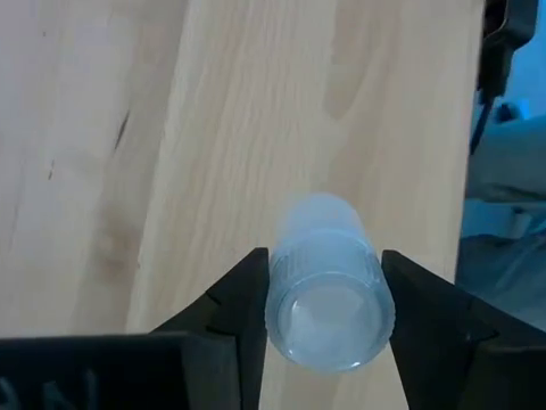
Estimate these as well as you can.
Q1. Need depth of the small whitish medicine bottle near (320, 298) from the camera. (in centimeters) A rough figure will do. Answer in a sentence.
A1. From the viewpoint of this photo, the small whitish medicine bottle near (320, 298) is 8 cm away.

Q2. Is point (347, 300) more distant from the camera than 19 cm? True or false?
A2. false

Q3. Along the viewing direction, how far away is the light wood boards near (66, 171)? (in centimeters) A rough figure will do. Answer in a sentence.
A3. The camera sees the light wood boards near (66, 171) at a depth of 26 cm.

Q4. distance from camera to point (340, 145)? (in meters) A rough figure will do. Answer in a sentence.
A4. Point (340, 145) lies at roughly 0.23 m from the camera.

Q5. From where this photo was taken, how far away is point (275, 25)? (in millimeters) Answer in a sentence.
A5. In this image, the depth of point (275, 25) is roughly 235 mm.

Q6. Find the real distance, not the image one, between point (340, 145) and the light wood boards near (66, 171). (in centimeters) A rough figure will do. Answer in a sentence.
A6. As the crow flies, point (340, 145) to the light wood boards near (66, 171) is 18 cm.

